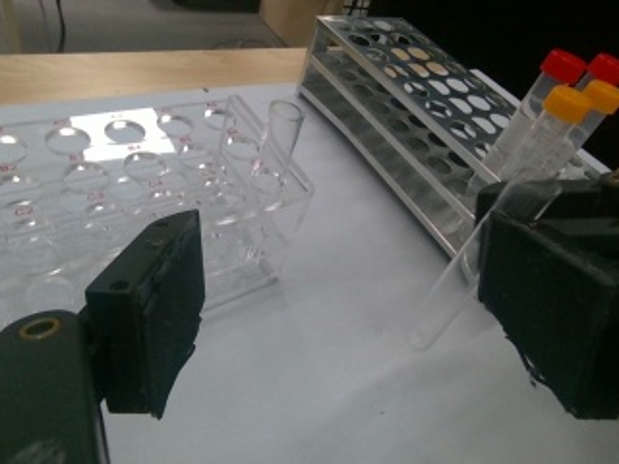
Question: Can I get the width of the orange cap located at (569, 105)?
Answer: 2.0 cm

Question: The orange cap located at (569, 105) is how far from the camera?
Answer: 21.1 cm

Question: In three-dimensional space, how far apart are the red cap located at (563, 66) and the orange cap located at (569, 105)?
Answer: 3.6 cm

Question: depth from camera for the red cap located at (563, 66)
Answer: 23.2 cm

